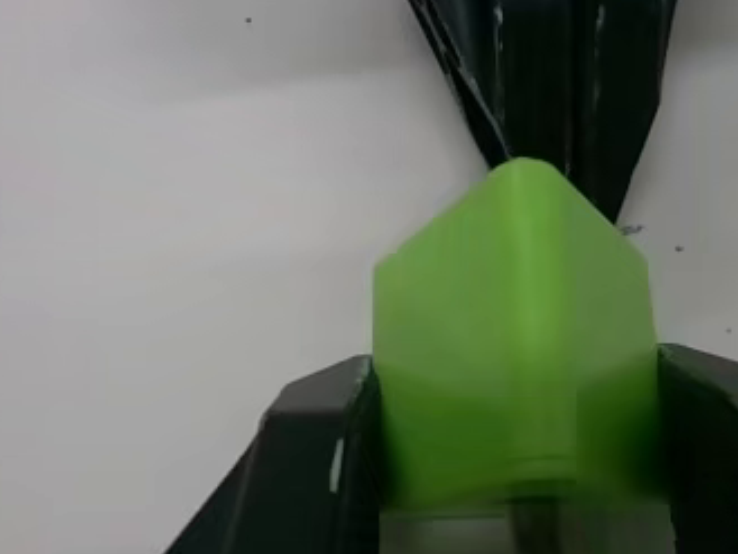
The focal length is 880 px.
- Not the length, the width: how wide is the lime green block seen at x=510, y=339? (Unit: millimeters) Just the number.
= 29
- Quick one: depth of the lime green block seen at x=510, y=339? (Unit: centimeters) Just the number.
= 7.7
